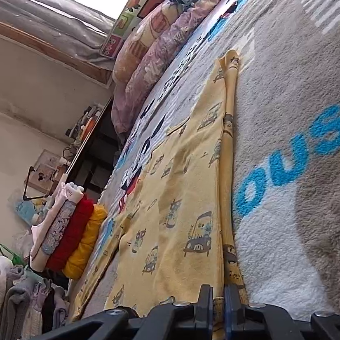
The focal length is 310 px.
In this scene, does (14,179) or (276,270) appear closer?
(276,270)

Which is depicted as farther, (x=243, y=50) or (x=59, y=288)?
(x=59, y=288)

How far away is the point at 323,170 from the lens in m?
0.13

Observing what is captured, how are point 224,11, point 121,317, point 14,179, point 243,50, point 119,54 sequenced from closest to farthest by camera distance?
point 121,317 → point 243,50 → point 224,11 → point 119,54 → point 14,179

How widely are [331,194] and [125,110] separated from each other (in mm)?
1627

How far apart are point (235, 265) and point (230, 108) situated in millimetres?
159

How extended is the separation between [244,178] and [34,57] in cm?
232.9

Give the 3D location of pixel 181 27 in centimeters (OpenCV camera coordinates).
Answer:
(3.2, -63.9, 126.9)

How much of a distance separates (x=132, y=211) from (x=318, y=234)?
1.036 ft

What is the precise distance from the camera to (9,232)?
73.46 inches

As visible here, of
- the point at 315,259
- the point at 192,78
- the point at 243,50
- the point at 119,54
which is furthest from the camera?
the point at 119,54

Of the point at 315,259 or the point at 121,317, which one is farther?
the point at 315,259

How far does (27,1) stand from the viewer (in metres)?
1.62

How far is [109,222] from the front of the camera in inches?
24.17

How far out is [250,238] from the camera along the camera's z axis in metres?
0.15

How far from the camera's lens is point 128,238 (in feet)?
1.22

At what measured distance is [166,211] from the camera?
282 millimetres

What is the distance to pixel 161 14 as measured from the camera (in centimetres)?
136.6

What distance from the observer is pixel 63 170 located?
2162 millimetres

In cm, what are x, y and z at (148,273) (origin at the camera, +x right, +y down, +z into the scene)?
(-2.0, 9.1, 26.3)

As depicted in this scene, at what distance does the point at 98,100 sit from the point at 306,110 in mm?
2232

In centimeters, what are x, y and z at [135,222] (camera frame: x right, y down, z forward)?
(-4.4, 6.4, 38.1)

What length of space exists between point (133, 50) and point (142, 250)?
141.3 cm
